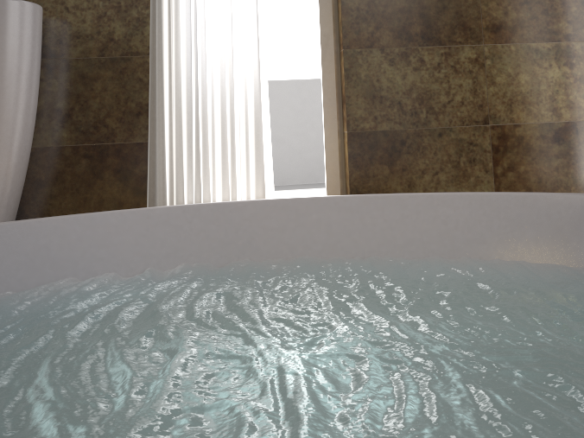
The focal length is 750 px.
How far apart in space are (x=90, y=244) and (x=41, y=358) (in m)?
0.63

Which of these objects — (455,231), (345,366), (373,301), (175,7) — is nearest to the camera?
(345,366)

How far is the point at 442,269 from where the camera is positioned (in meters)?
1.57

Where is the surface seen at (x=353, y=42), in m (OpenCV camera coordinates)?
(0.26, -0.74, 3.17)

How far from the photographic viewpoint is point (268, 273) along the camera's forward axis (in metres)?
1.68

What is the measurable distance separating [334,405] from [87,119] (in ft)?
8.25

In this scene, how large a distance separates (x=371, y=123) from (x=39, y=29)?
140cm

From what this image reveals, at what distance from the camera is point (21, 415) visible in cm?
93

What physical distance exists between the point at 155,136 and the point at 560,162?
175 centimetres

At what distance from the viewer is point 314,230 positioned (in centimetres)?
183

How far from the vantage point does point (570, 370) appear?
926 millimetres

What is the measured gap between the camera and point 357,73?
3190 mm

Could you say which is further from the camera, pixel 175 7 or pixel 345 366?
pixel 175 7

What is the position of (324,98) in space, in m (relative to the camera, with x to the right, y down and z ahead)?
(0.14, -0.52, 3.30)

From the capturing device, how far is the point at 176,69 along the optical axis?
122 inches

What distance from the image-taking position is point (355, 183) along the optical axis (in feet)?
10.6

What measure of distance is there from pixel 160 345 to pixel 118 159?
2.12m

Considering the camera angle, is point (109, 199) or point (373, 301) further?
point (109, 199)

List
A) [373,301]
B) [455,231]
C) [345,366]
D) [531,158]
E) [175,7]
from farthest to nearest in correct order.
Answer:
[531,158] > [175,7] > [455,231] > [373,301] > [345,366]

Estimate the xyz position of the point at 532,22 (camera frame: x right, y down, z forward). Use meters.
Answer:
(1.08, -0.85, 3.21)

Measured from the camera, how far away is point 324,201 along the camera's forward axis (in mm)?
1863

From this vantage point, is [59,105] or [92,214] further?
[59,105]

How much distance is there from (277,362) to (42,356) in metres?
0.35
